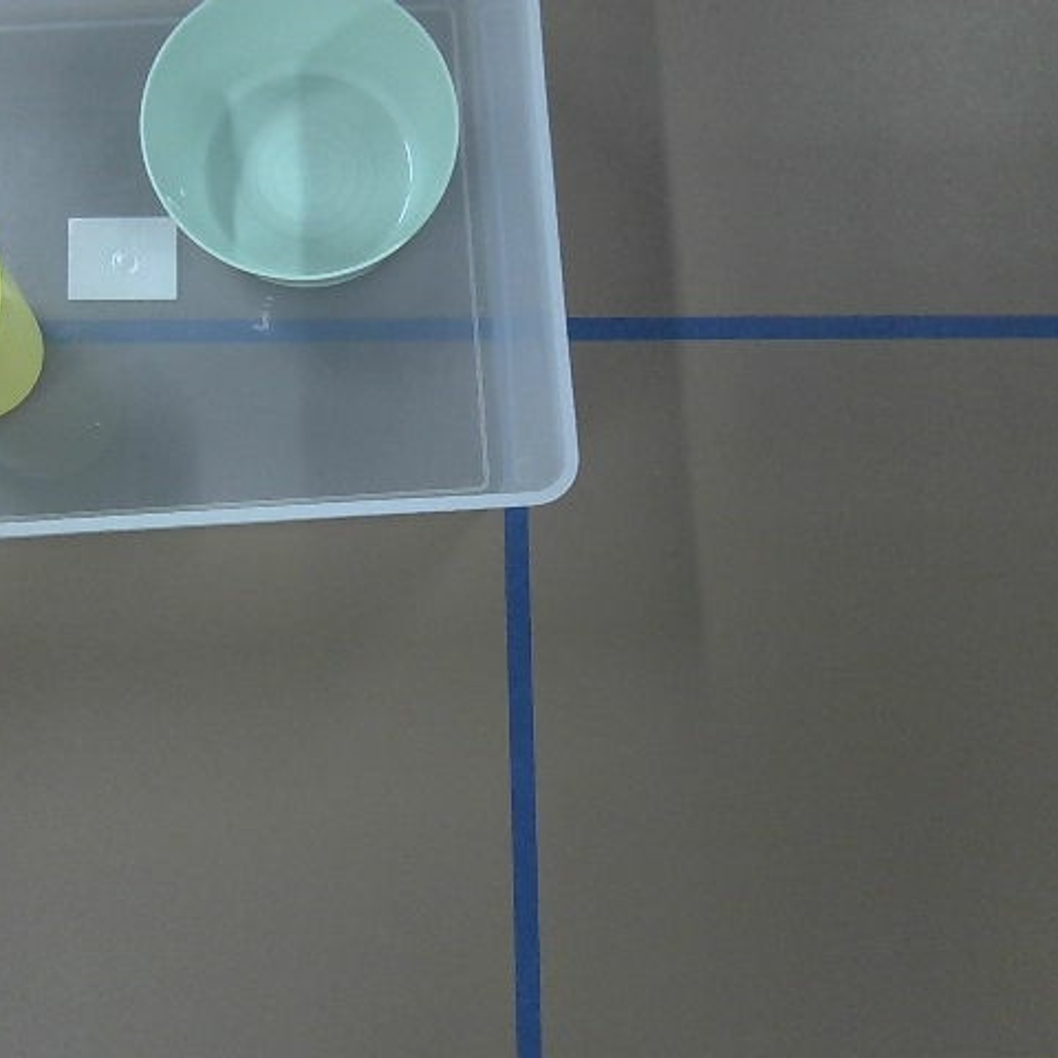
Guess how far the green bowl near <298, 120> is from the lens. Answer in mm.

Approximately 430 millimeters.

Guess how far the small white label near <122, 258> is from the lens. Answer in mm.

Approximately 424 millimeters.

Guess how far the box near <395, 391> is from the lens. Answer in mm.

Approximately 424 millimeters.

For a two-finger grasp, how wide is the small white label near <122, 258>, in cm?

Approximately 4.3 centimeters.

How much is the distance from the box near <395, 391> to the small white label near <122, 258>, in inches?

Roughly 4.9 inches.

